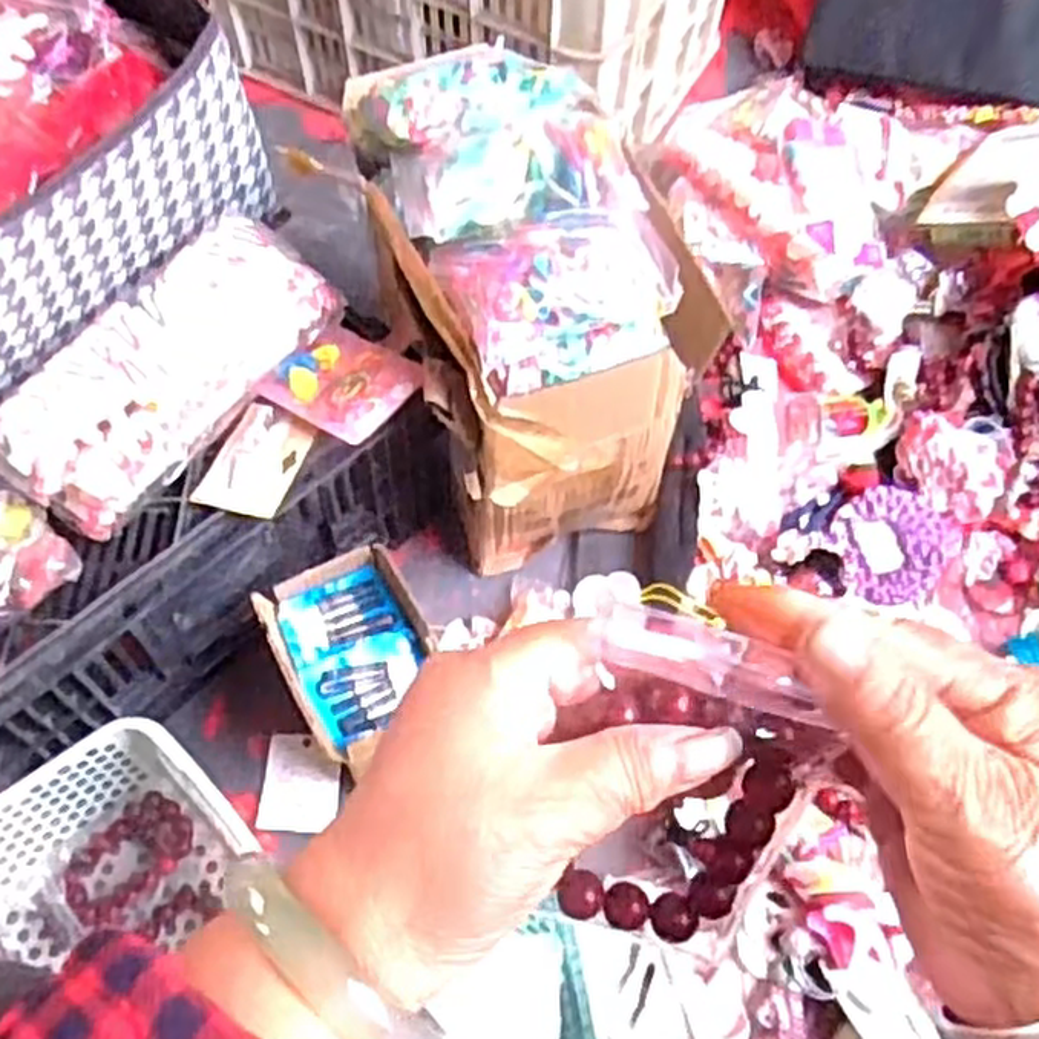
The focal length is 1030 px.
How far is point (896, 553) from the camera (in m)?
0.851
